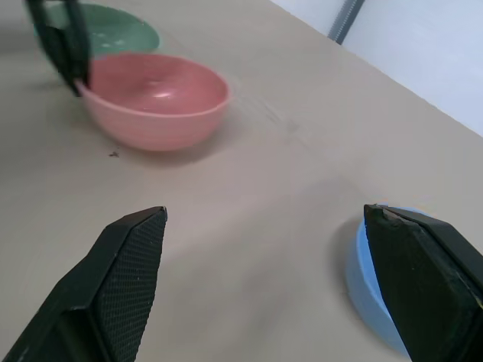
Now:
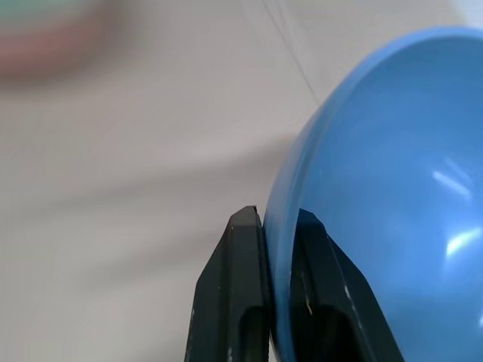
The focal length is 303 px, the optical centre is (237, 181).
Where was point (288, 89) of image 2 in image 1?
[282, 139]
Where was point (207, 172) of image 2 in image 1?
[261, 203]
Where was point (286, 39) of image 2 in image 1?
[266, 108]
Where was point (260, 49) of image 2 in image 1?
[254, 120]
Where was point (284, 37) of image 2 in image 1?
[264, 107]
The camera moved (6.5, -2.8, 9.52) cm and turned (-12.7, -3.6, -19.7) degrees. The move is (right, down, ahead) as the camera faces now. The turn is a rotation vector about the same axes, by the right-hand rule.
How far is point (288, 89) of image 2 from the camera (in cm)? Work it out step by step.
Same point in image 1: (282, 139)
Lens distortion: small
Without the rotation = (282, 139) rotated by (12.7, 3.6, 19.7) degrees = (328, 90)
Disparity in x = 328 − 288 = 40 px
Pixels from centre = 328 − 237 = 91 px
Depth = (focal length × move right − pixels from centre × move ahead) ÷ disparity = (303 × 6.5 − 91 × 9.52) ÷ 40 = (1969.5 − 866.32) ÷ 40 = 1103.18 ÷ 40 = 27.6 cm
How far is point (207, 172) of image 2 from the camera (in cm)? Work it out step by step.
Same point in image 1: (261, 203)
Lens distortion: small
Without the rotation = (261, 203) rotated by (12.7, 3.6, 19.7) degrees = (283, 147)
Disparity in x = 283 − 207 = 76 px
Pixels from centre = 283 − 237 = 46 px
Depth = (focal length × move right − pixels from centre × move ahead) ÷ disparity = (303 × 6.5 − 46 × 9.52) ÷ 76 = (1969.5 − 437.92) ÷ 76 = 1531.58 ÷ 76 = 20.2 cm
